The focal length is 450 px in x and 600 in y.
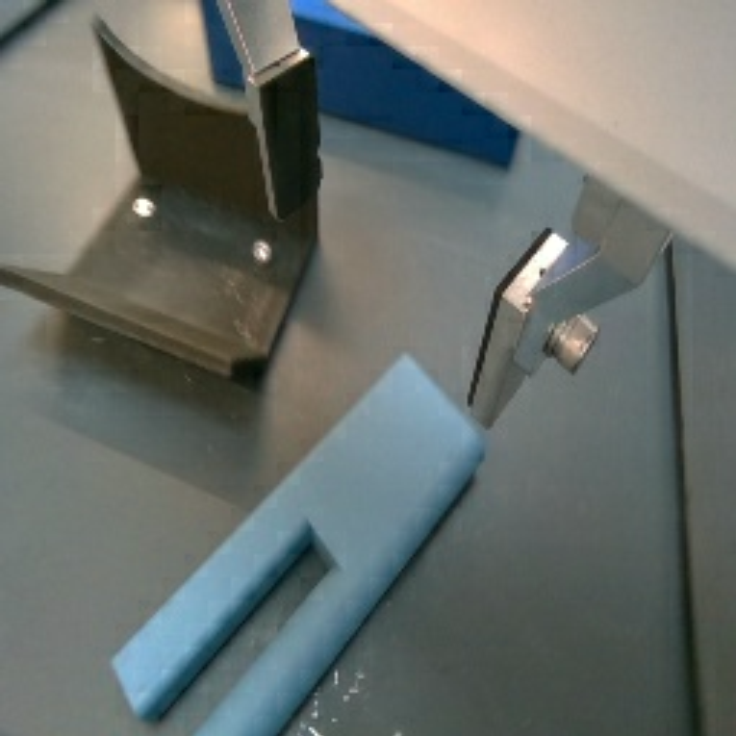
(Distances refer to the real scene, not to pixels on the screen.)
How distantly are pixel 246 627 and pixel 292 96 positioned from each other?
151 millimetres

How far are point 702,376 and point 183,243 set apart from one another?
0.283 metres

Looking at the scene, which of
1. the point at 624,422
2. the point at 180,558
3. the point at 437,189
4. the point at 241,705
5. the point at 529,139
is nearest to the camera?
the point at 241,705

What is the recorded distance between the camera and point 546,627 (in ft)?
0.612

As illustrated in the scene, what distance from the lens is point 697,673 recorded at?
17.8 centimetres

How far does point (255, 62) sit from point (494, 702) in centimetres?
19.2

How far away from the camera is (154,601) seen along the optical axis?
0.591 ft

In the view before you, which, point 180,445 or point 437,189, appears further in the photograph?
point 437,189

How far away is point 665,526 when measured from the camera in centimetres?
20.9

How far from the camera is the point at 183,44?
1.181ft

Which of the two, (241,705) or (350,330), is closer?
(241,705)

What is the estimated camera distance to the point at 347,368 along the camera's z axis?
0.773 feet

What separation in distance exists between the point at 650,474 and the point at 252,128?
23.9cm

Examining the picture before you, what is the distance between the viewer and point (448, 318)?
0.834 ft

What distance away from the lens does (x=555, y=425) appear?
0.229m

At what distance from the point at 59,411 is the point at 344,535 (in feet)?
0.487

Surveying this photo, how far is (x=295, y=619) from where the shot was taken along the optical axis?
16.6cm

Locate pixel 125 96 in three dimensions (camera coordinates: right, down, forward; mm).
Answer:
(-134, -112, 244)

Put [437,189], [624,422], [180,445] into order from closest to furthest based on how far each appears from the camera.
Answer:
[180,445]
[624,422]
[437,189]

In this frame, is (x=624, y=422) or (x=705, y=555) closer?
(x=705, y=555)

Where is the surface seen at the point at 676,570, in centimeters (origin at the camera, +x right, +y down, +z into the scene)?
(13.8, 6.8, 20.1)

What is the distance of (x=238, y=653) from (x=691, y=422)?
22.5 centimetres

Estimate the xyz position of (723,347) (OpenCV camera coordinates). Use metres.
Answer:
(0.180, -0.008, 0.229)
